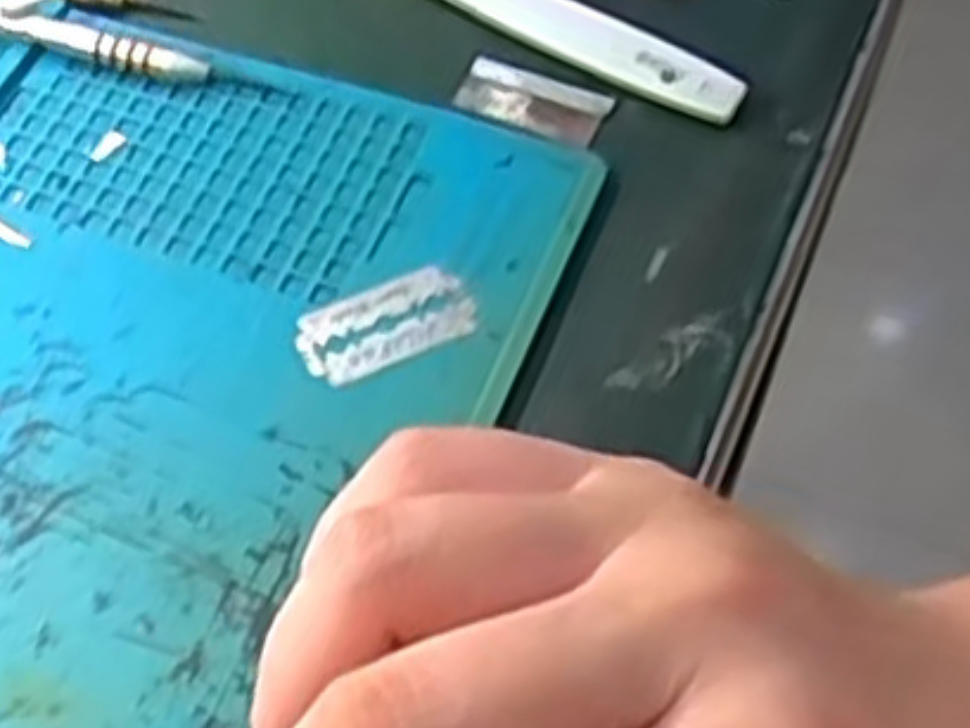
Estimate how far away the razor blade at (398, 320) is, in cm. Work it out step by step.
Endpoints: (302, 361), (472, 292)
True size ~ 4.3 cm
Size in the image = sqrt((472 - 302)**2 + (361 - 292)**2) = 183 px
Focal length ~ 1500 px
Depth = focal length * true size / size in the image = 1500 * 4.3 / 183 = 35.2 cm
